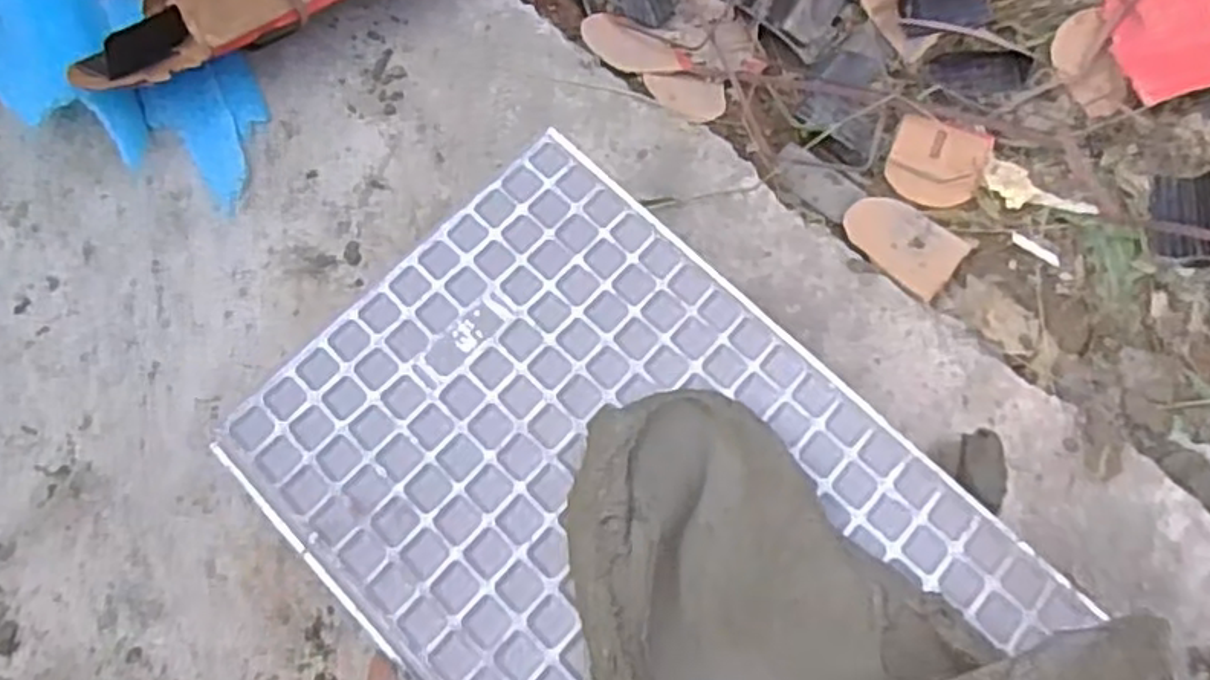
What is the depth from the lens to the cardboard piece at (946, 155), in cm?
81.8
